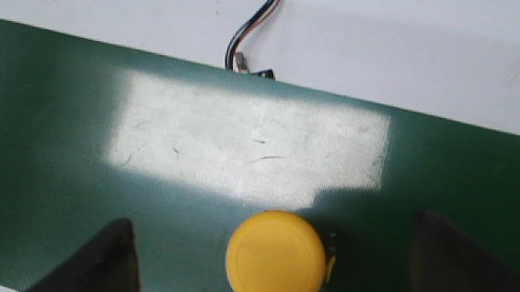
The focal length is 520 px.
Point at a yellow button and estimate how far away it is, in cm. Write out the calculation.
Pixel: (276, 268)
Endpoints: (226, 262), (325, 262)
Size in the image = 325 - 226 = 99 px
Physical size ≈ 3.5 cm
Distance from the camera = focal length · physical size / size in the image = 520 · 3.5 / 99 = 18.4 cm
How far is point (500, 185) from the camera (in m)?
0.256
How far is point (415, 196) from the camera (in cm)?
26.1
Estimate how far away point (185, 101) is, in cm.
28.9
